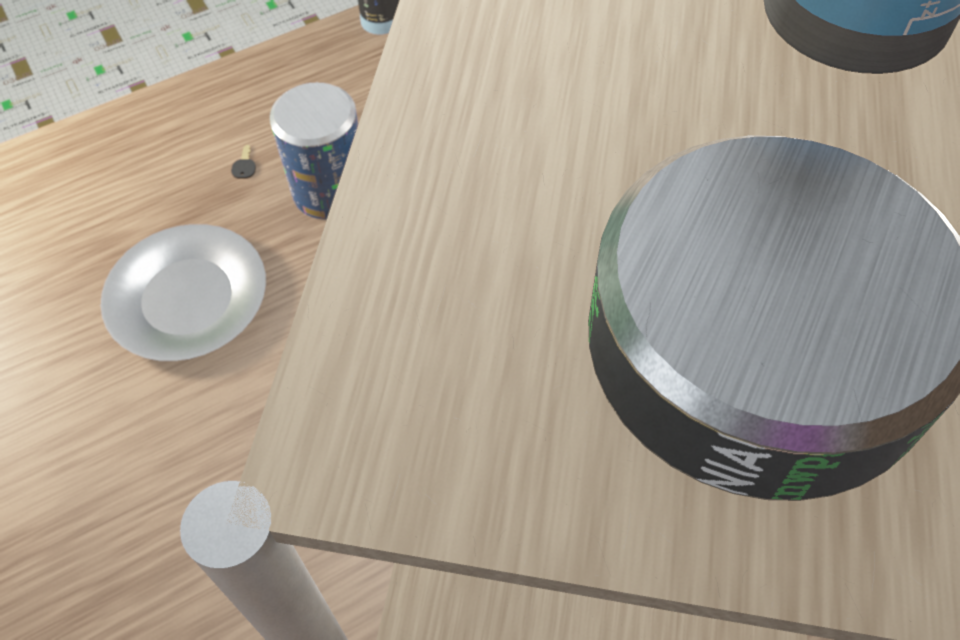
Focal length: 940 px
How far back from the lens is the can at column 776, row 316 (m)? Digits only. 0.201
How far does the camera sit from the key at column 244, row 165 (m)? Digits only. 0.920
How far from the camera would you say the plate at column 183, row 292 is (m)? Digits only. 0.842
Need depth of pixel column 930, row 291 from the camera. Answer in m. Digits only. 0.204
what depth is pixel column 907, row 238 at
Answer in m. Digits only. 0.211
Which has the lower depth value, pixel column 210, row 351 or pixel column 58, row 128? pixel column 210, row 351
